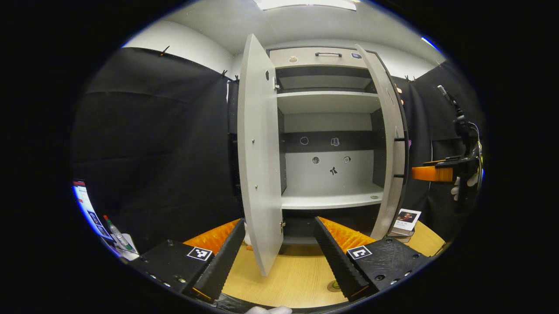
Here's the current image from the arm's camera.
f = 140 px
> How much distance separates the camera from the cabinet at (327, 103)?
about 53.3 centimetres
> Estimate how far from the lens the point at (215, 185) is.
about 96.9 centimetres
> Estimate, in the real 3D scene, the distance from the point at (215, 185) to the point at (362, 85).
about 122.2 centimetres
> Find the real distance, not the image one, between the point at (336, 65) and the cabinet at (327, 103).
about 19.9 centimetres
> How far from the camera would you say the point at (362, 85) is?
about 55.8 centimetres
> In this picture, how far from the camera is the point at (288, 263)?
about 49.7 centimetres
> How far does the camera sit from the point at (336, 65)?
about 40.3 centimetres
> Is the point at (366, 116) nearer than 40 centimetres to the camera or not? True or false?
false
